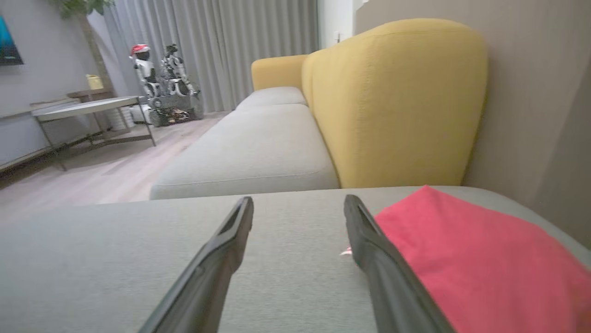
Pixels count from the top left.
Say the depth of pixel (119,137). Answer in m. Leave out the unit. 2.66
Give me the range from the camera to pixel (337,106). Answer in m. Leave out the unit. 0.66
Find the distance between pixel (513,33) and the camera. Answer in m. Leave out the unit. 0.43
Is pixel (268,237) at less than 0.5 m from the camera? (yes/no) Yes.
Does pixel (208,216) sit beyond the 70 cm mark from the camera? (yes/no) No.
